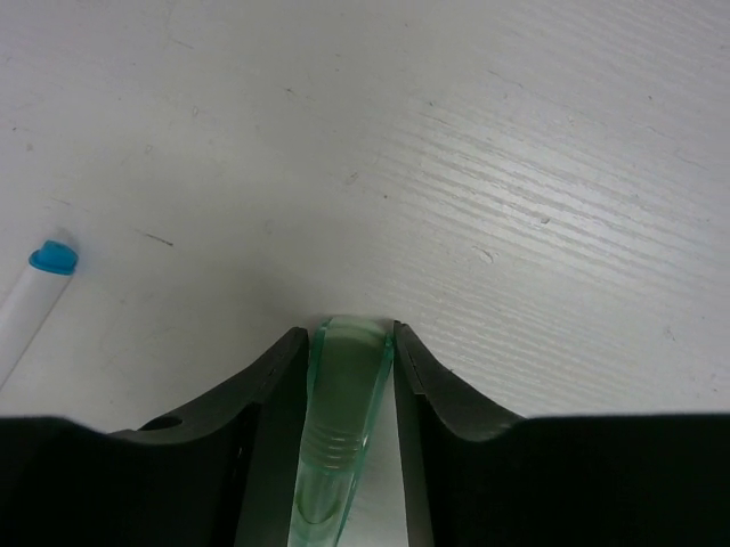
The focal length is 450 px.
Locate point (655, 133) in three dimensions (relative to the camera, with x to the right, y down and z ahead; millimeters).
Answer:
(93, -46, 145)

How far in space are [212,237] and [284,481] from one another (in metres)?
0.088

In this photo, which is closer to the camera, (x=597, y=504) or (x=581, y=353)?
(x=597, y=504)

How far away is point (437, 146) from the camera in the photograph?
146 mm

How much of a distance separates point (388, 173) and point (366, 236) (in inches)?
0.85

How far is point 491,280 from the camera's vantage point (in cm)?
15.0

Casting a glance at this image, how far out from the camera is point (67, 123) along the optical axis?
0.478 ft

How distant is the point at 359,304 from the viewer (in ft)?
0.498

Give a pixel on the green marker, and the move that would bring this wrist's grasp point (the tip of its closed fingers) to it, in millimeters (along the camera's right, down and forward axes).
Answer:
(343, 393), offset (-3, 20, 2)

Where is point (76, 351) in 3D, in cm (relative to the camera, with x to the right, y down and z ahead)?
(-10.0, 2.6, 15.4)

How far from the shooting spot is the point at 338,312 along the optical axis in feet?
0.499

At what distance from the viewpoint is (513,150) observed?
0.146 metres

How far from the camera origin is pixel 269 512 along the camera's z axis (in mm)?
77

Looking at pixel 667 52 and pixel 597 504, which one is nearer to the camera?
pixel 597 504

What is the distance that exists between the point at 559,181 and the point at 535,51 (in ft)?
0.137

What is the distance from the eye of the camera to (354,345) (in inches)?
5.93

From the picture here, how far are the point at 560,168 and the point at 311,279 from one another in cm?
8.9
